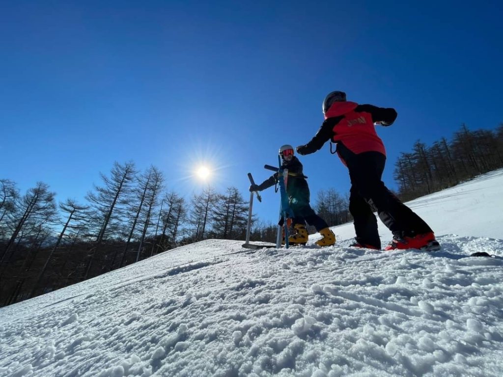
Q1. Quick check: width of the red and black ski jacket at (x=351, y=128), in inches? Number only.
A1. 20

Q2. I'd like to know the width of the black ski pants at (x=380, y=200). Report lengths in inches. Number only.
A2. 15

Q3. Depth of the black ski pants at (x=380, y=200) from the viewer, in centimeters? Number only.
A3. 186

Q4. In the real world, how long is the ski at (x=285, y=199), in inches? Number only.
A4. 48

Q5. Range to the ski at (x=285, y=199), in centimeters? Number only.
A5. 314

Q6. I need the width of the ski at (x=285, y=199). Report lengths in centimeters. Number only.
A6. 8

